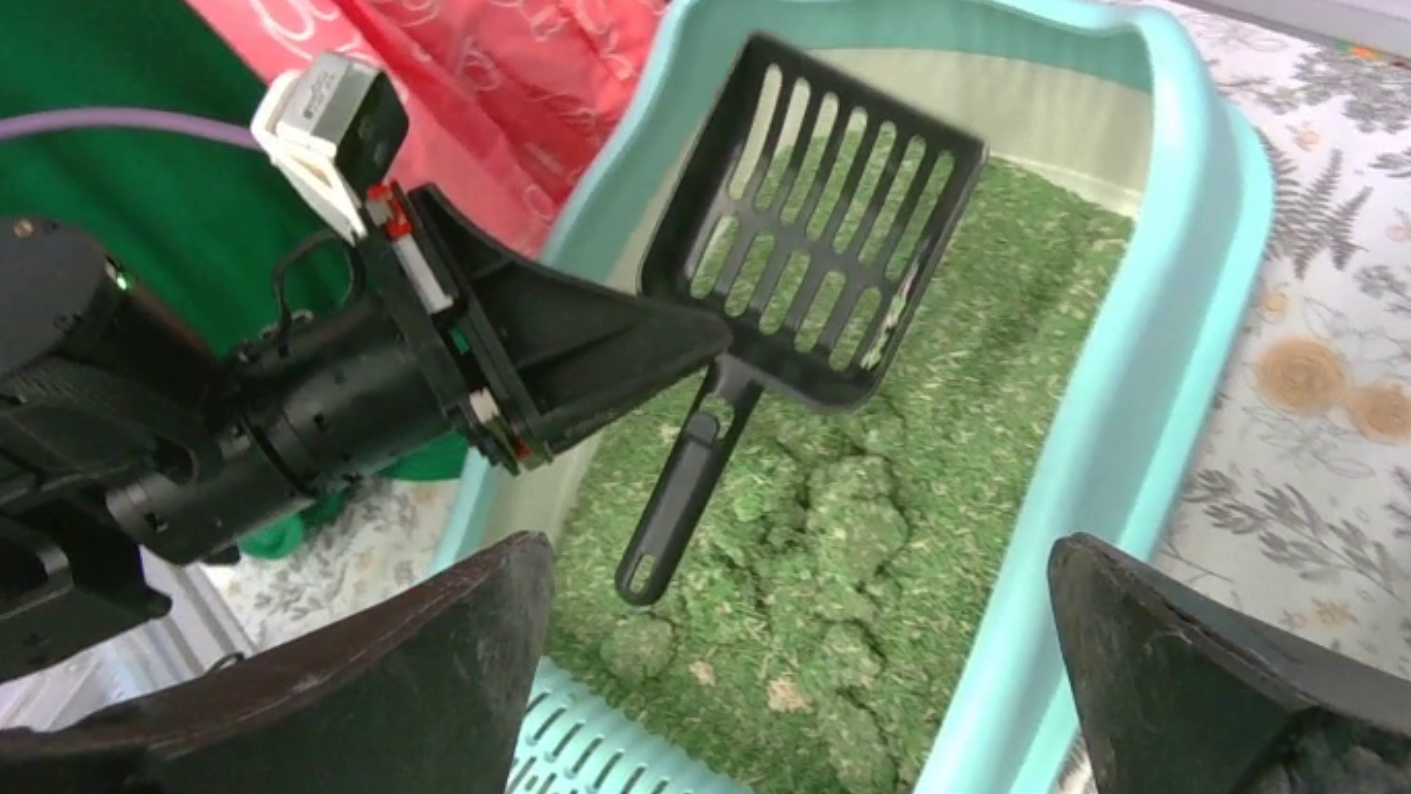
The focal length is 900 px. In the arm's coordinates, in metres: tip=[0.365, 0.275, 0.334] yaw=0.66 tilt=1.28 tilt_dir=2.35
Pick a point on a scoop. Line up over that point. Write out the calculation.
Scoop: at (830, 225)
Where the gripper would land: (1006, 681)
Offset right in the image ≈ -0.040 m
Offset up in the image ≈ 0.159 m
Image right, in the arm's axes = (cos(yaw), sin(yaw)) = (cos(0.66), sin(0.66)) = (0.790, 0.613)
Image up, in the arm's axes = (-sin(yaw), cos(yaw)) = (-0.613, 0.790)
Move = offset right * image right + offset up * image up = -0.040 * (0.790, 0.613) + 0.159 * (-0.613, 0.790) = (-0.129, 0.101) m
New position = tip + move = (0.365, 0.275) + (-0.129, 0.101) = (0.236, 0.376) m
Distance to move = sqrt((-0.129)^2 + 0.101^2) = 0.164 m
Already lined up (within 0.02 m)? 0.164 >= 0.02, so no
